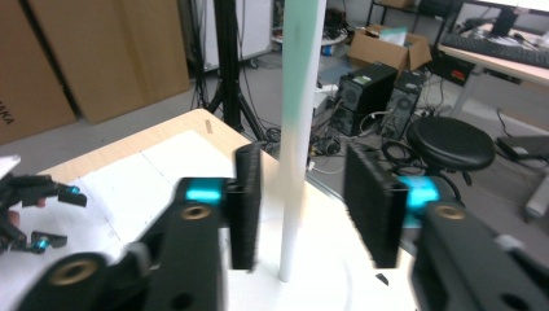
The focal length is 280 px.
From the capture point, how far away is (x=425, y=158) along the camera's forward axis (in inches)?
41.31

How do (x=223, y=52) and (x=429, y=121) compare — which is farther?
(x=223, y=52)

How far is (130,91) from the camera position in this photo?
6.106 ft

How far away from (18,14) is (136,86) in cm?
64.0

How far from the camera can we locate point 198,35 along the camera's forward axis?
4.474ft

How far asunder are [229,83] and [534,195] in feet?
5.35

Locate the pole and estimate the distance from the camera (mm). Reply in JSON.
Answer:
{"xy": [293, 219], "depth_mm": 316}

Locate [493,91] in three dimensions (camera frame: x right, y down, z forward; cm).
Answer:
(129.4, -37.5, 164.3)

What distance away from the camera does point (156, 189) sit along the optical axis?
55.7 cm

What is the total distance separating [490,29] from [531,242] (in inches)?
41.14

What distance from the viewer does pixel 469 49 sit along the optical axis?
1226 millimetres

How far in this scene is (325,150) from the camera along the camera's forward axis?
168.5 centimetres

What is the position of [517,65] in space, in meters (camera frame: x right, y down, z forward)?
(0.983, -0.362, 1.130)

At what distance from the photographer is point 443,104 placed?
2192 mm

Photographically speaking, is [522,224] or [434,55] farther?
[434,55]

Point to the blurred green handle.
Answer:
(299, 71)

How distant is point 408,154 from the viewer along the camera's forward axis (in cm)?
168.6

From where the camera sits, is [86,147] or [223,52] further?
[86,147]

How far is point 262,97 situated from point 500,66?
1.48 m
